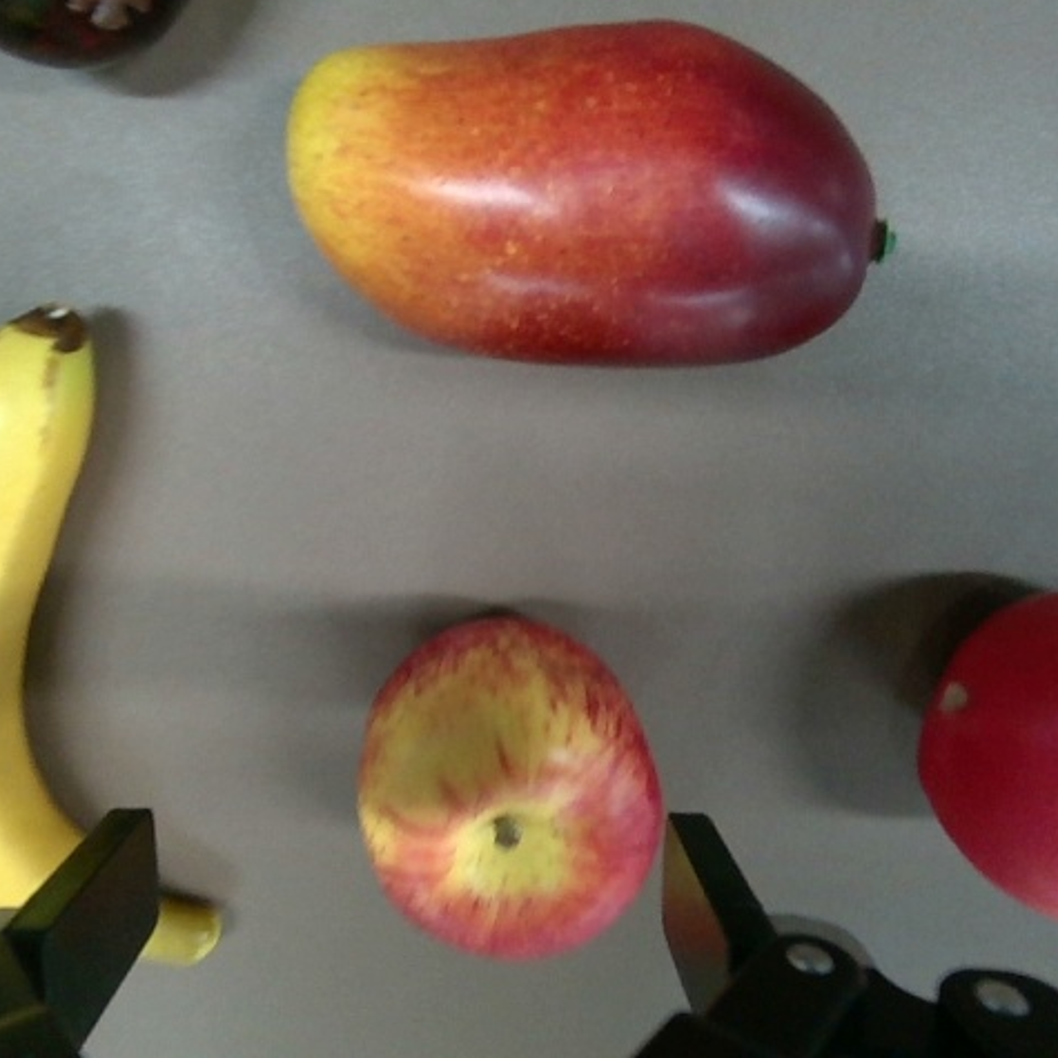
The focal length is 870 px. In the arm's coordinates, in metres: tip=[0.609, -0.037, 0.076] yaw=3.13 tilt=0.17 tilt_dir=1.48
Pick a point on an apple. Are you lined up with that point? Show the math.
Apple: at (508, 785)
Where the gripper would land: (416, 800)
Gap right in the picture ≈ 0.019 m
Gap up in the picture ≈ 0.004 m
Picture right, in the arm's axes = (cos(yaw), sin(yaw)) = (cos(3.13), sin(3.13)) = (-1.000, 0.012)
Picture up, in the arm's axes = (-sin(yaw), cos(yaw)) = (-0.012, -1.000)
Move = gap right × picture right + gap up × picture up = 0.019 × (-1.000, 0.012) + 0.004 × (-0.012, -1.000) = (-0.019, -0.004) m
Target = tip + move = (0.609, -0.037) + (-0.019, -0.004) = (0.590, -0.041) m
Distance to move = √((-0.019)² + (-0.004)²) = 0.019 m
Lined up (within 0.02 m)? 0.019 < 0.02, so yes
